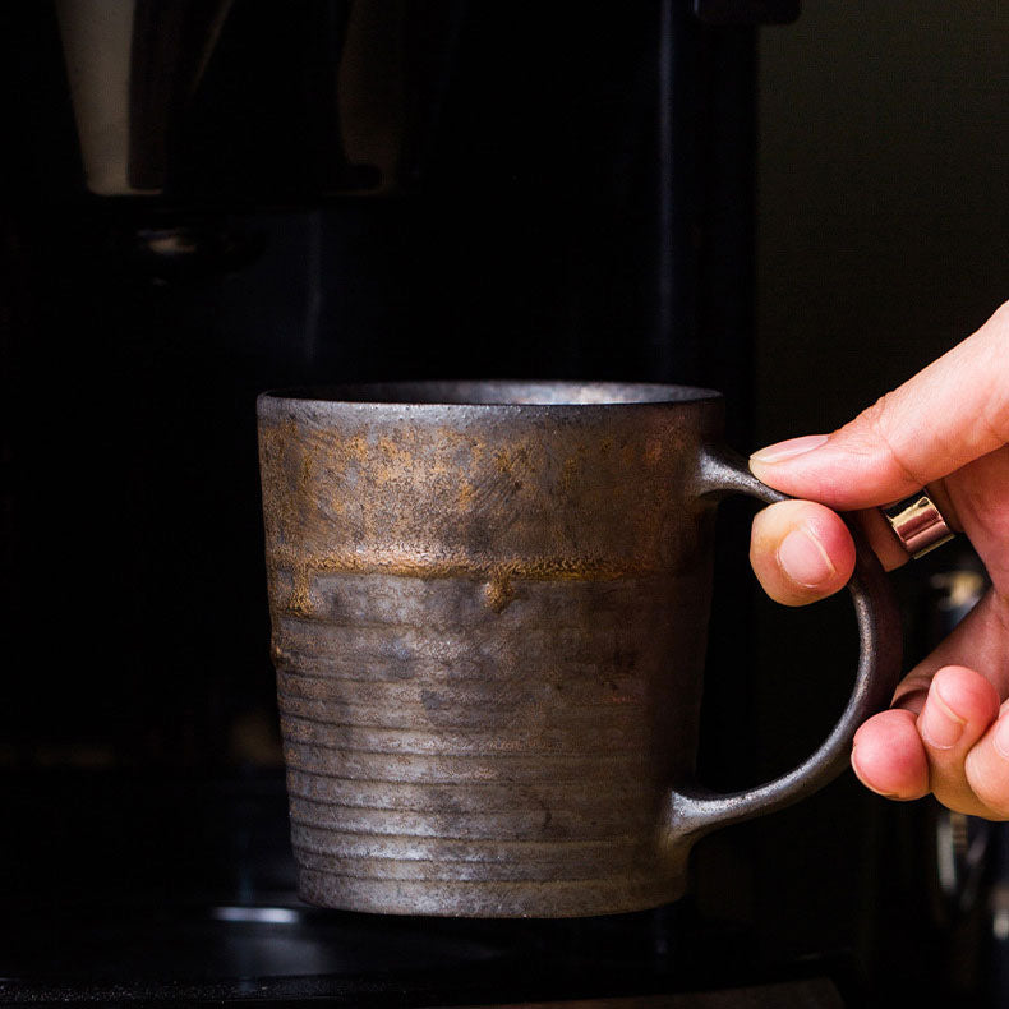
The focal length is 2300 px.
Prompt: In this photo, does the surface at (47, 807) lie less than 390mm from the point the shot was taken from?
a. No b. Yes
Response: a

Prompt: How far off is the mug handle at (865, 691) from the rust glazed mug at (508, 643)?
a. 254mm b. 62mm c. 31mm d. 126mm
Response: b

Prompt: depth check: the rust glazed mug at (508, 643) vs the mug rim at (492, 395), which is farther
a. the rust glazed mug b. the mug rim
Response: b

